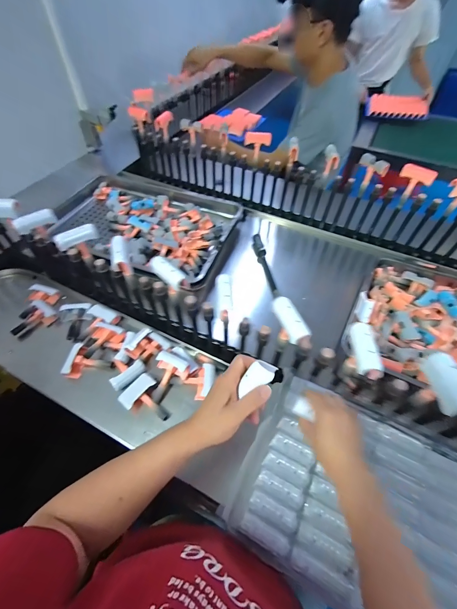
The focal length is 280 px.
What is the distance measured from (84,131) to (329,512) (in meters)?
1.534

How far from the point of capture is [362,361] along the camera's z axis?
40.4cm

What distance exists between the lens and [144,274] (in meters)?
0.576

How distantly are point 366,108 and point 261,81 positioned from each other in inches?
25.68

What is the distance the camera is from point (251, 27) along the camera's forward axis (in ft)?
5.583

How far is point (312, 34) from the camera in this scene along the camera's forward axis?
34.70 inches

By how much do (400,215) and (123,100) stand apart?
130.0cm

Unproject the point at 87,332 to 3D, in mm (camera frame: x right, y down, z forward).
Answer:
(-349, 68, 685)

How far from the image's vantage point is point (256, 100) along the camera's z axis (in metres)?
1.707

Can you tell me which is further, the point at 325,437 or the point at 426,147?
the point at 426,147

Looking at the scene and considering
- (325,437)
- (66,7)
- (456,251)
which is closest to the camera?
(325,437)

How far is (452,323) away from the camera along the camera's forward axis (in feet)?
2.266

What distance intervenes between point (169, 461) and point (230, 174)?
35.64 inches

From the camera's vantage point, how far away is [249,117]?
4.767 ft

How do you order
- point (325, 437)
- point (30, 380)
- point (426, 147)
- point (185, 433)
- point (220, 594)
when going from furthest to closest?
point (426, 147)
point (30, 380)
point (325, 437)
point (185, 433)
point (220, 594)

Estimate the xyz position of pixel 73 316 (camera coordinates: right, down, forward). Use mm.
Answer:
(-401, 29, 713)

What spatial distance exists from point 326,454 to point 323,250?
79.3 centimetres

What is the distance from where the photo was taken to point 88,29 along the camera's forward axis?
40.02 inches

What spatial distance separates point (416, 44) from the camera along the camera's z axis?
60.80 inches

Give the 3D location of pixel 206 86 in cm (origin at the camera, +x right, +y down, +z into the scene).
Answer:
(-11.6, -113.0, 139.9)

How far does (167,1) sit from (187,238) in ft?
4.237

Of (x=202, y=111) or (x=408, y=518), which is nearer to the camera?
(x=408, y=518)

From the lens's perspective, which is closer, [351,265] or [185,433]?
[185,433]
